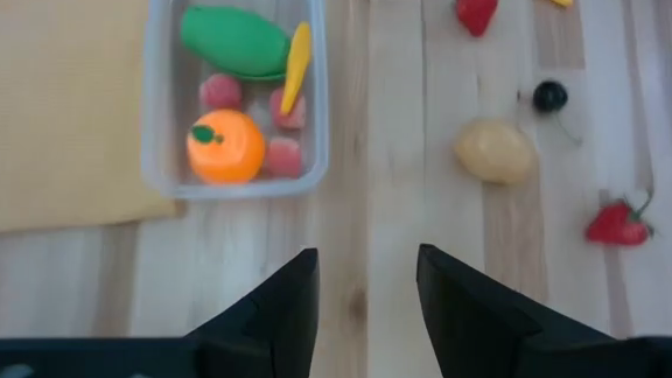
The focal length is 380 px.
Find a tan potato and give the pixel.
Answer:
(495,151)

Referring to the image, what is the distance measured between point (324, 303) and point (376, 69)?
0.190 m

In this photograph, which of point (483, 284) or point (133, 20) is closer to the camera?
point (483, 284)

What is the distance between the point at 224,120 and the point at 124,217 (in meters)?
0.110

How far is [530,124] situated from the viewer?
30.3 centimetres

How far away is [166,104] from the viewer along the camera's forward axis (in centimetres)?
26.3

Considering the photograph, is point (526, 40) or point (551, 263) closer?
point (551, 263)

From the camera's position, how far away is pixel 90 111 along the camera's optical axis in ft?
0.903

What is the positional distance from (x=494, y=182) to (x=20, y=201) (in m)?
0.356

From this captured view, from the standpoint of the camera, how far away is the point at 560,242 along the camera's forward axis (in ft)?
0.936

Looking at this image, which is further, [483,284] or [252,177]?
[252,177]

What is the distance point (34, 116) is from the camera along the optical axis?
275mm

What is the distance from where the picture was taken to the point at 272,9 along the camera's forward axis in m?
0.322

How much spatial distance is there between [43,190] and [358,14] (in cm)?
28.2

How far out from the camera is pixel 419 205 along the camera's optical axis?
29.0 cm

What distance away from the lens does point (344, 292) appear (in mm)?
278

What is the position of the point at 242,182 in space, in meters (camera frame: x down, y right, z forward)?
(-0.004, -0.065, 0.259)

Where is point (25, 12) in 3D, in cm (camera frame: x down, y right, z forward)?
(-14.1, -24.9, 30.0)

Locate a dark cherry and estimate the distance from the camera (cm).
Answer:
[550, 97], 28.7 cm
